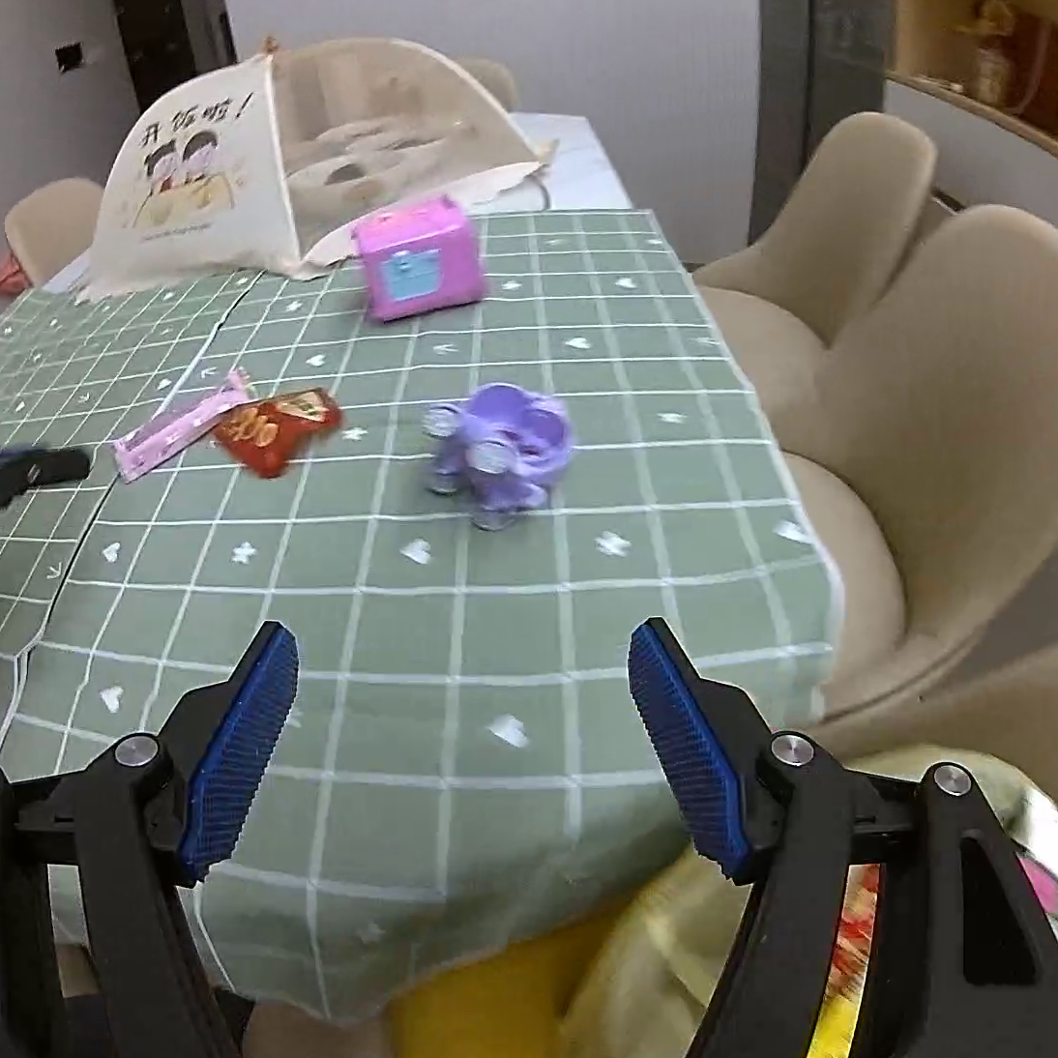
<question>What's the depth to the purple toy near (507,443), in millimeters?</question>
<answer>283</answer>
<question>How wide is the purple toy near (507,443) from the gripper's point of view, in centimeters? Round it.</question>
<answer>8</answer>
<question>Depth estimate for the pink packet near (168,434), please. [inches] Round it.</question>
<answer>15</answer>
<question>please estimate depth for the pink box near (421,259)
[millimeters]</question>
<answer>431</answer>
